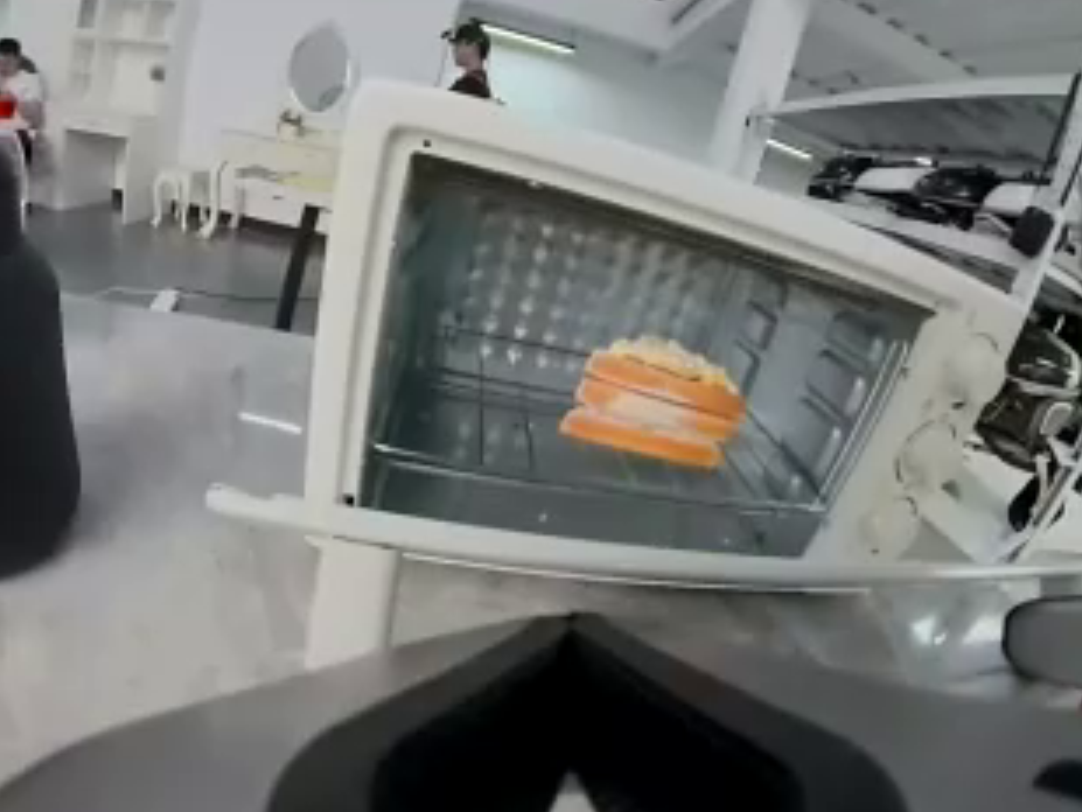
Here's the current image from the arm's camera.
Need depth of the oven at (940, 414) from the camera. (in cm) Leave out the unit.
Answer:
30.0
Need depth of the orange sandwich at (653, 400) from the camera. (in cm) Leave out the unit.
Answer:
33.0
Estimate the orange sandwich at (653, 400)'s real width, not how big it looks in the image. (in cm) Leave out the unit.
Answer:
7.6
